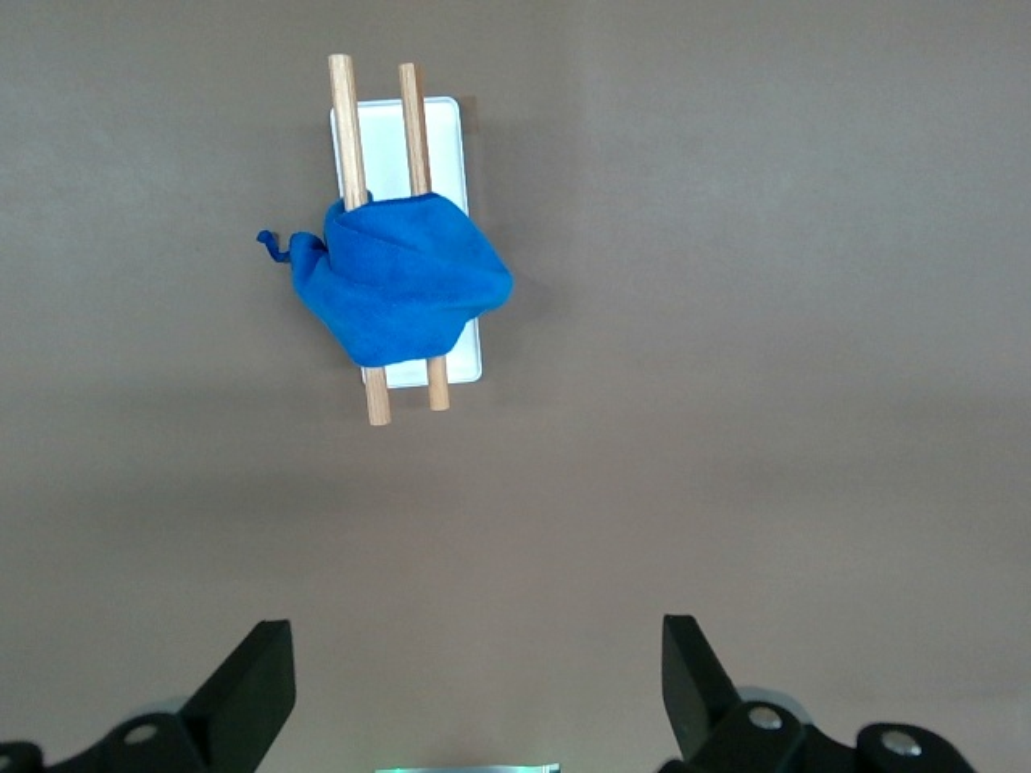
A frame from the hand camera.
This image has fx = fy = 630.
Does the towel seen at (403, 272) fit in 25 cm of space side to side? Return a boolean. True
